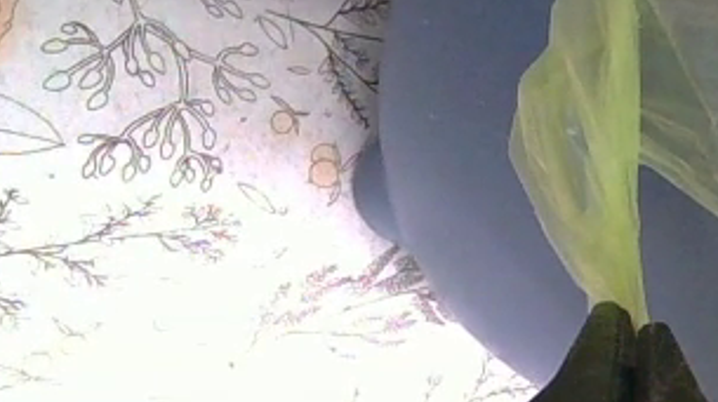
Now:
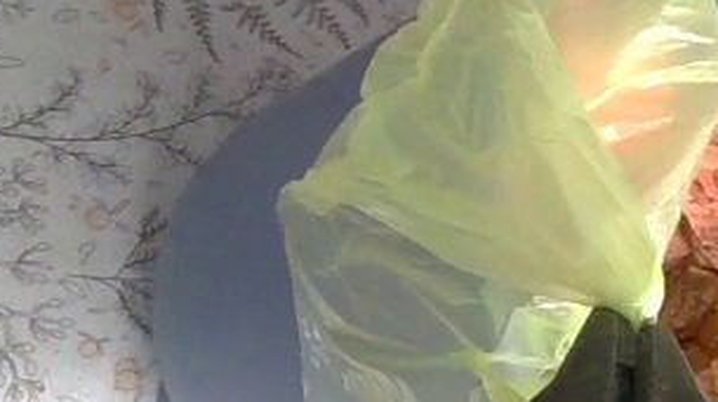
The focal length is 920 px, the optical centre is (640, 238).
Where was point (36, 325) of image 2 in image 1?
[221, 77]
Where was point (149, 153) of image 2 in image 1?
out of view
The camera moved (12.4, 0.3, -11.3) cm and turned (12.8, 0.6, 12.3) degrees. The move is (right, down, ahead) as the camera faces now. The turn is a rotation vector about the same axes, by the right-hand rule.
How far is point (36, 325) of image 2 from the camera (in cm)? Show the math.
In image 1: (221, 77)
Lens distortion: too large to triangulate
Depth ≈ 36.4 cm
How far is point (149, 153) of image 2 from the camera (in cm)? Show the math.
In image 1: out of view, so can't triangulate
Depth ≈ 40.4 cm
